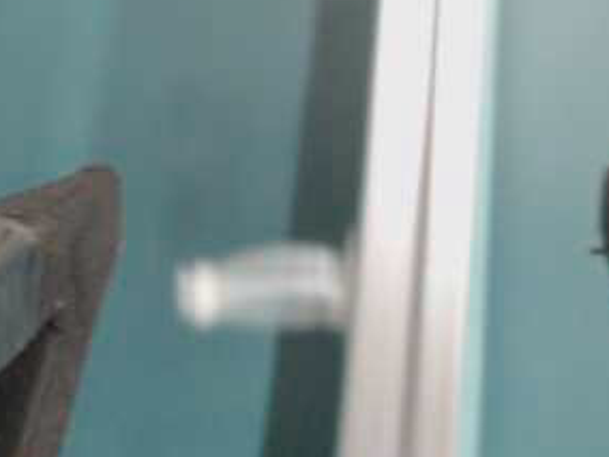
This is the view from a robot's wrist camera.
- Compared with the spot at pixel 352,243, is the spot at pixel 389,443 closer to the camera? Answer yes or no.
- Yes
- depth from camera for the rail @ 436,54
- About 41.6 cm from the camera.
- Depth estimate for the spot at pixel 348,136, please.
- Close to 44.6 cm.
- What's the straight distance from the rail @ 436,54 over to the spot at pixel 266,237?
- Just about 7.8 cm.
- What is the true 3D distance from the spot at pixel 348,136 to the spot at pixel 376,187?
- approx 5.5 cm
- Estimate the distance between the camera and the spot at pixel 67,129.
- Maybe 44.6 cm.
